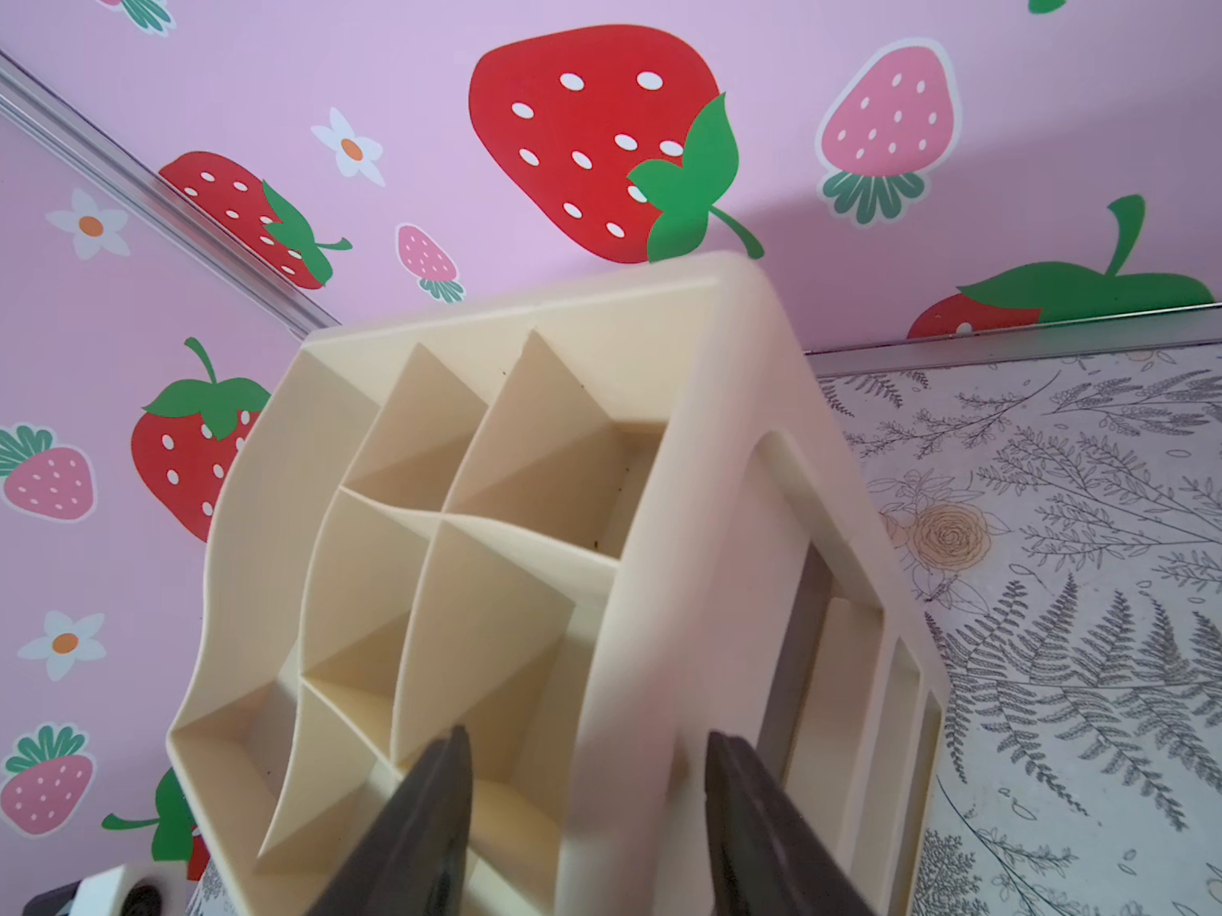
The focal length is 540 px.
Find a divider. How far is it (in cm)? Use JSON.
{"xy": [410, 453], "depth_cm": 18.3}
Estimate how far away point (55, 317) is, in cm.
52.9
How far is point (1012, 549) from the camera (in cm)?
29.2
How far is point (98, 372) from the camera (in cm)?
55.3
